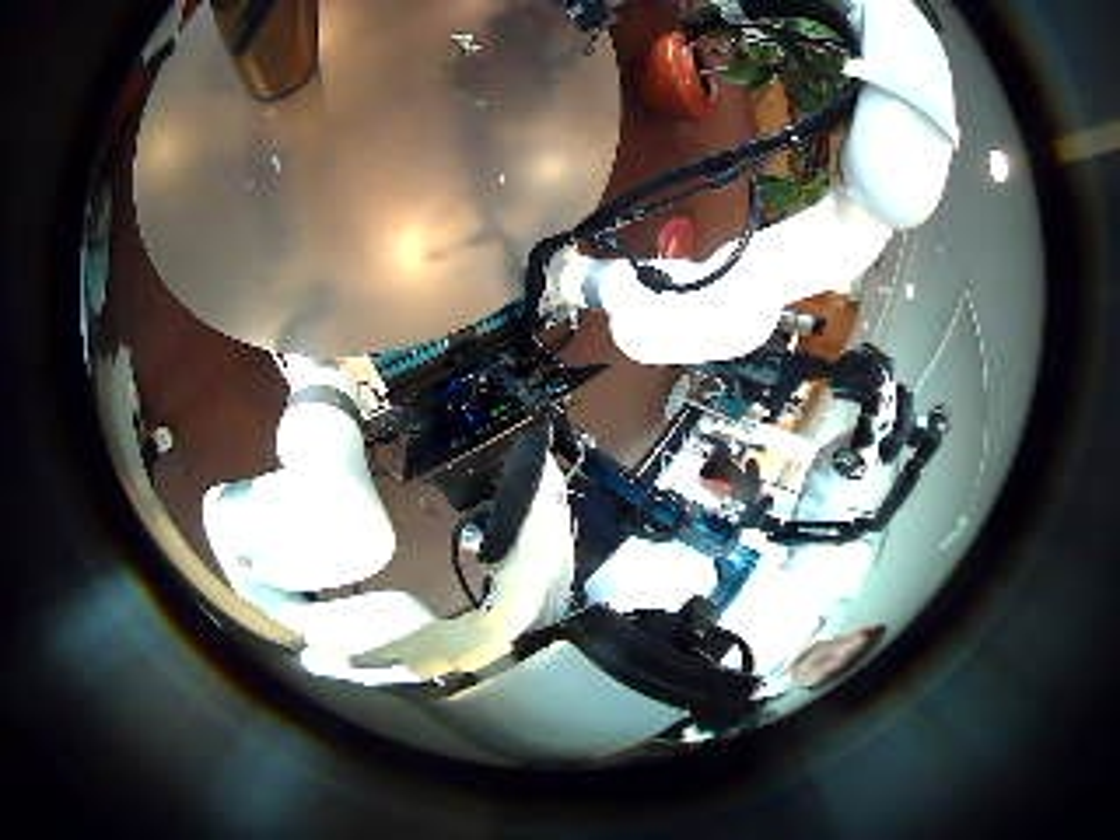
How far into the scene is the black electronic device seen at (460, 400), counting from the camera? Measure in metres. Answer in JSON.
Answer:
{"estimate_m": 0.424}
